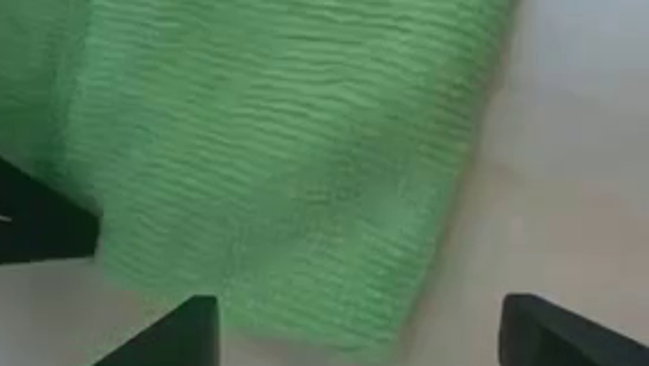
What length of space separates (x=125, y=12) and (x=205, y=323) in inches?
3.49

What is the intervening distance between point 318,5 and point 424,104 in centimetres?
2.8

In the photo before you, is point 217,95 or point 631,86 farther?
point 217,95

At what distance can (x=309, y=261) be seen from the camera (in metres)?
0.145

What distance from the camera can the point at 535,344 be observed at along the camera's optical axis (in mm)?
95

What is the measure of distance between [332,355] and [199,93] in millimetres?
59

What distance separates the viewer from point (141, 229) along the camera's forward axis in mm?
155

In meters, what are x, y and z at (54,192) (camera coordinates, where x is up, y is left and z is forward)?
(-0.002, 0.056, 0.151)

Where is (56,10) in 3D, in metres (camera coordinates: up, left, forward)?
(0.038, 0.060, 0.163)

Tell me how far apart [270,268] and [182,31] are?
0.170 feet

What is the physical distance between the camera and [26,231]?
148 millimetres

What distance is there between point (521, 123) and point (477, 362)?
0.142 ft

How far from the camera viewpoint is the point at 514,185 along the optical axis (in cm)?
13.3

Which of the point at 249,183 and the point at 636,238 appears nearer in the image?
the point at 636,238

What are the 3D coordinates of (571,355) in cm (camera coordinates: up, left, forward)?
(-2.0, -2.8, 8.6)

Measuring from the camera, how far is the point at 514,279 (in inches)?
5.22

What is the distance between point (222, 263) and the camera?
0.150m

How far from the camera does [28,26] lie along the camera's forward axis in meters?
0.165

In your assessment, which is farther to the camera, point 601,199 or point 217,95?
point 217,95

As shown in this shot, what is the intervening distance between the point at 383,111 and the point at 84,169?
67mm

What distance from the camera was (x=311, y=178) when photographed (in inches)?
5.68
